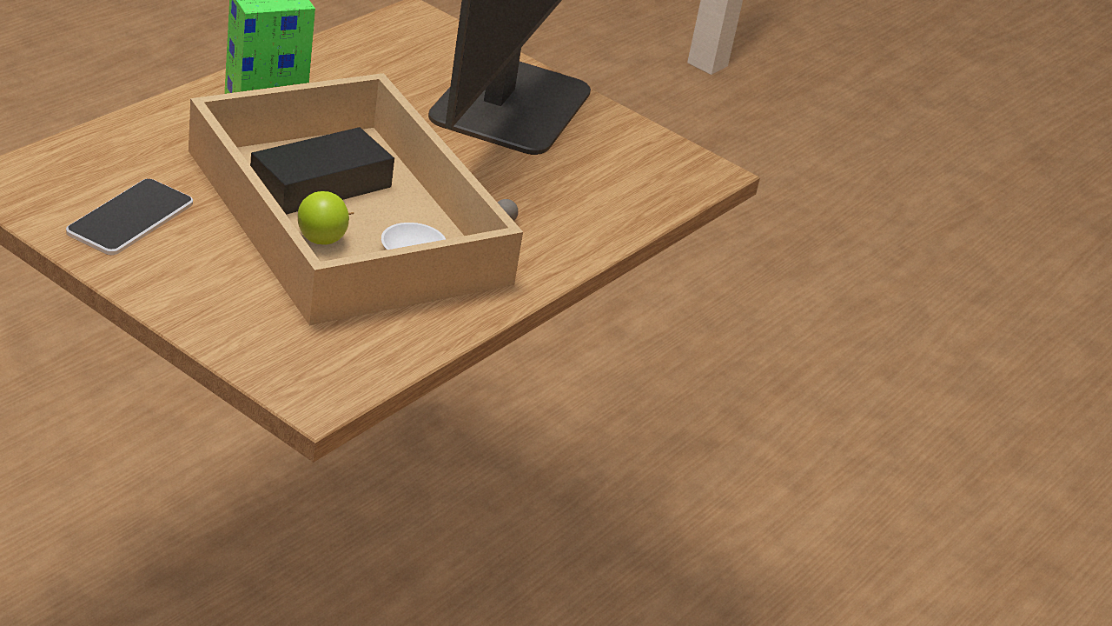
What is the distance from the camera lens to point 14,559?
2820 mm

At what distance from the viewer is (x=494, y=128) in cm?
247.3

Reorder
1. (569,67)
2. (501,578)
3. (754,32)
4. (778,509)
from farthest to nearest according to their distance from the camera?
(754,32) > (569,67) > (778,509) > (501,578)

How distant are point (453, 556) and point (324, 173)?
35.87 inches

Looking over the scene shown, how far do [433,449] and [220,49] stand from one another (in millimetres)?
1402

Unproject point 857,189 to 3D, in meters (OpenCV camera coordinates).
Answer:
(0.656, -0.268, 4.094)

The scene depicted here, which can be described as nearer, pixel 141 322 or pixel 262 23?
pixel 141 322

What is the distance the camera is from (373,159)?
2294mm

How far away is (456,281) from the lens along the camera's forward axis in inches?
84.79

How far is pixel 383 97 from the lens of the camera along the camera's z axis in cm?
239.8

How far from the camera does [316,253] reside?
7.187ft

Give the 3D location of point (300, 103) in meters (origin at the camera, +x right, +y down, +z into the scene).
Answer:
(-0.322, -0.263, 2.362)

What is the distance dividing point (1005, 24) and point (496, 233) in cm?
309.5

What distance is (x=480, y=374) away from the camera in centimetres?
336.1

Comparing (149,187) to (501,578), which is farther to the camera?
(501,578)

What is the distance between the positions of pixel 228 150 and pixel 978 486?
1657 millimetres

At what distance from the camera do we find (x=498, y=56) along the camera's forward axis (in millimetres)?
2391

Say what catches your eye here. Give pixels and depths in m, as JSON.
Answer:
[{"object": "monitor", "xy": [515, 86], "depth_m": 2.574}, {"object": "phone", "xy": [129, 216], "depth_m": 2.185}]
